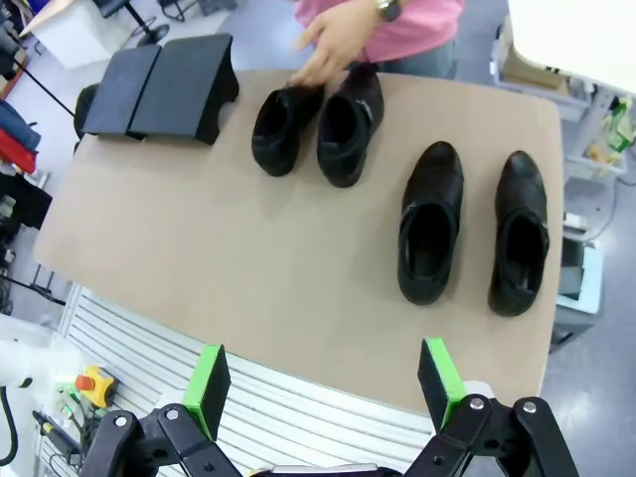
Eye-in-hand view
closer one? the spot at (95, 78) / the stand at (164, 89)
I'd say the stand at (164, 89).

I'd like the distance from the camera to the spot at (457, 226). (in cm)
Depth: 47.4 cm.

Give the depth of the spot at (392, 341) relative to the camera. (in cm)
Somewhere near 50.7 cm.

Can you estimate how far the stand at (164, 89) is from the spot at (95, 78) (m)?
It's about 2.841 m.

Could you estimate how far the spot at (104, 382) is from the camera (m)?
Roughly 0.704 m.

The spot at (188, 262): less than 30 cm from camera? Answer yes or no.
No.

